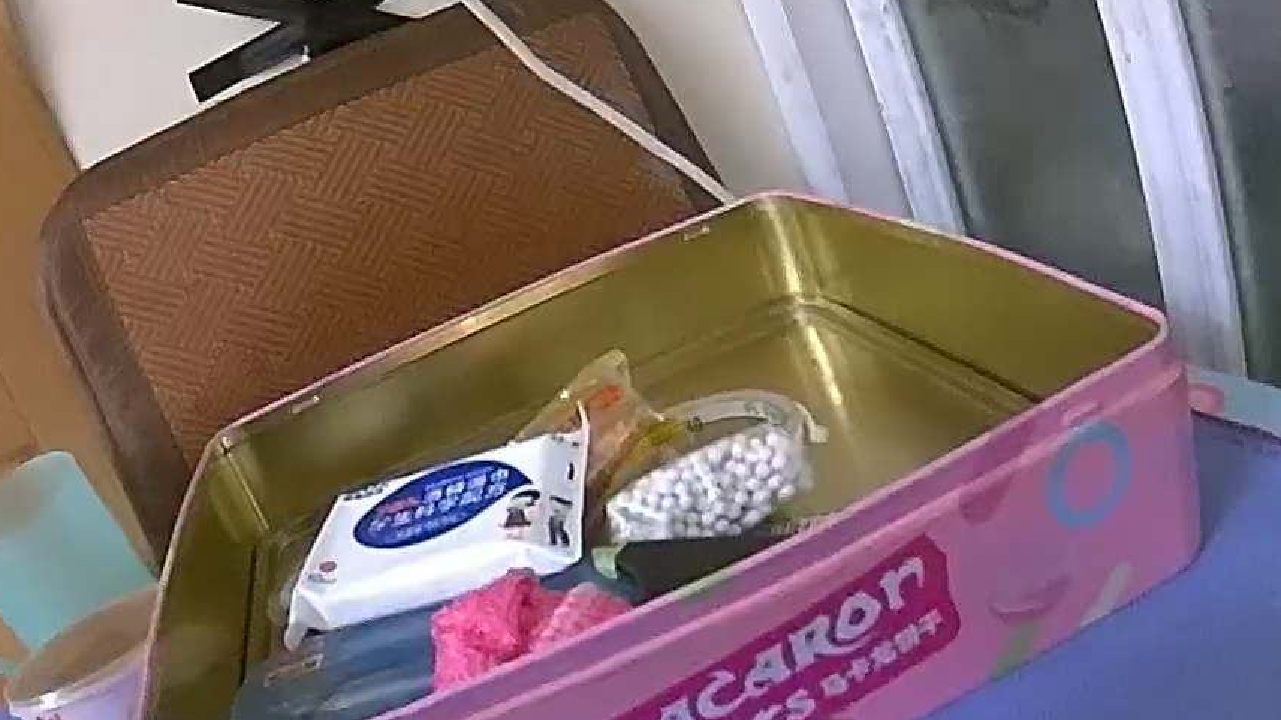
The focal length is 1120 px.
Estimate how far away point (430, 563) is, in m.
0.34
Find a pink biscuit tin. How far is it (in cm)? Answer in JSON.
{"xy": [1007, 490], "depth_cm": 24.5}
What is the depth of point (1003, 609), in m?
0.26
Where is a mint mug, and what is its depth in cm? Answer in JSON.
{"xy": [44, 550], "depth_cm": 49.7}
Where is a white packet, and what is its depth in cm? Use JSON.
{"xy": [425, 536], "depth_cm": 35.2}
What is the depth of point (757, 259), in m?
0.53
